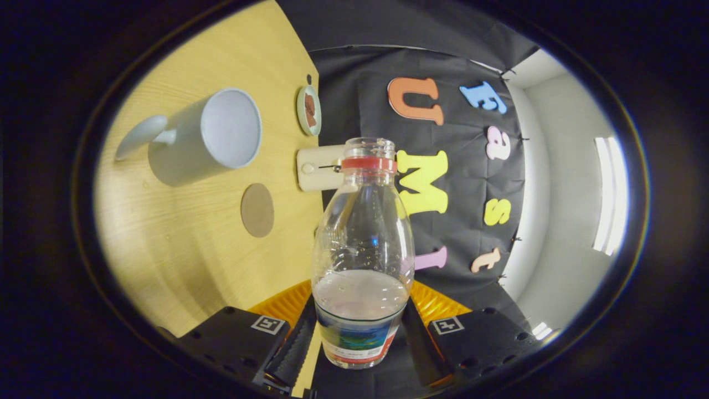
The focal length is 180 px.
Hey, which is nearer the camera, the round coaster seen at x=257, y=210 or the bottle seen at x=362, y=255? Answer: The bottle
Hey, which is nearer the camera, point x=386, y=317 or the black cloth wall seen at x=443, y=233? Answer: Point x=386, y=317
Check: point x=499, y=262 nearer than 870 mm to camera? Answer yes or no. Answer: No
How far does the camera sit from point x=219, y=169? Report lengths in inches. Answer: ~4.4 in
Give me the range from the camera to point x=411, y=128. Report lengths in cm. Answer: ~77.3 cm
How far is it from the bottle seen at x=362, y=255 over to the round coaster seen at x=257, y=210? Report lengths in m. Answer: ~0.280 m
